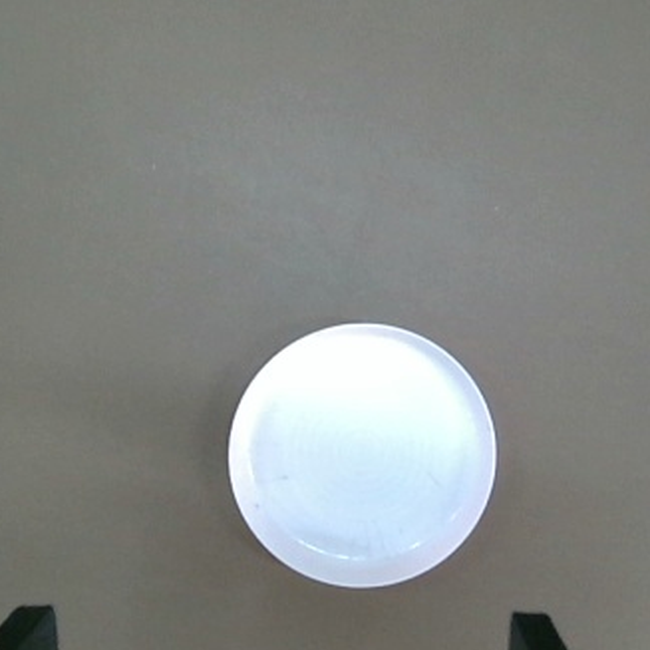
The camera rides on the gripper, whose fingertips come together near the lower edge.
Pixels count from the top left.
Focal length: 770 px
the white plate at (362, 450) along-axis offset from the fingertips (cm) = 37.8
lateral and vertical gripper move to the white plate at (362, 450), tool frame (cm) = 3.0 right; 5.5 down
